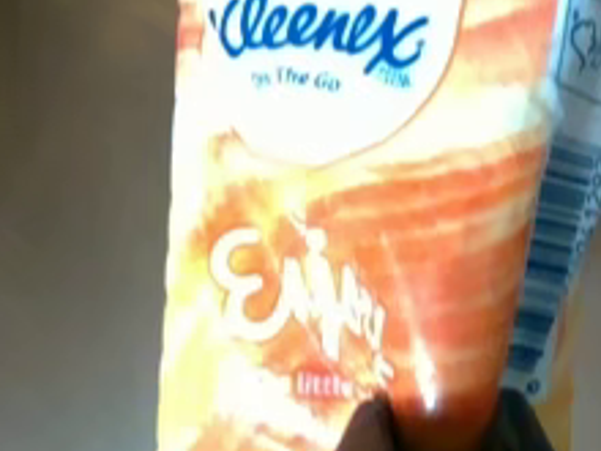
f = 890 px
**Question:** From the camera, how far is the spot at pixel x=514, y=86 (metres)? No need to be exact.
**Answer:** 0.09 metres

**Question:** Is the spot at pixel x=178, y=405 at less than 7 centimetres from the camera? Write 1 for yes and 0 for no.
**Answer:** 0

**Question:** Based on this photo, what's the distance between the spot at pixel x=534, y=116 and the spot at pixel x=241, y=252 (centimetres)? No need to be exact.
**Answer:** 4 centimetres

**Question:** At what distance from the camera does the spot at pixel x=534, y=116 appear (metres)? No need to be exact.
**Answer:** 0.09 metres

